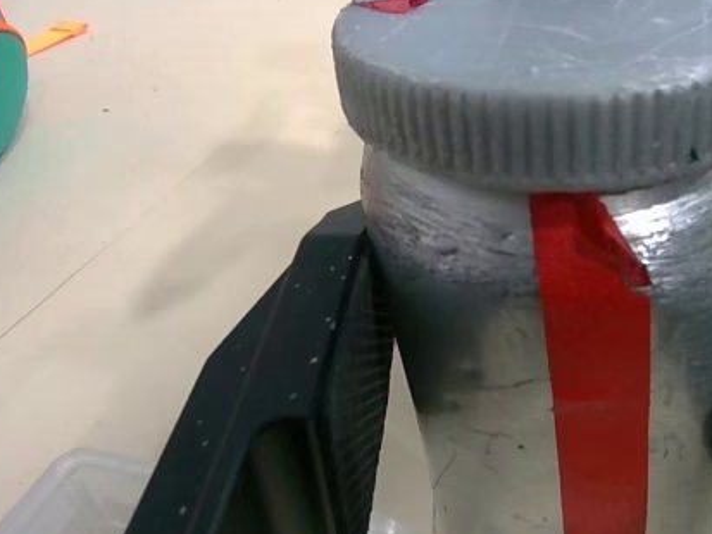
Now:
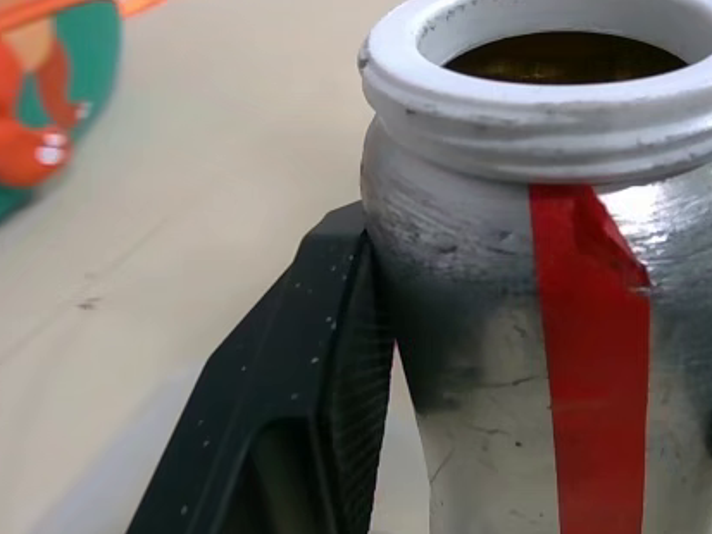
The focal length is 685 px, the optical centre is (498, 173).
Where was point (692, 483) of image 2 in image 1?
on the gripper
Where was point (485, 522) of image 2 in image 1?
on the gripper
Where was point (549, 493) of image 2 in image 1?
moved
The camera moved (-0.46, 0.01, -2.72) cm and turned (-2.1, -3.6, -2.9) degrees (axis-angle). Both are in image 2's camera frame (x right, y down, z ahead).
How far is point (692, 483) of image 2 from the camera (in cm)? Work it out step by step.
Same point in image 1: it moves with the camera, so can't triangulate
Estimated depth: about 7.7 cm
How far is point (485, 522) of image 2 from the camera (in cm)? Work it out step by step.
Same point in image 1: it moves with the camera, so can't triangulate
Estimated depth: about 8.1 cm
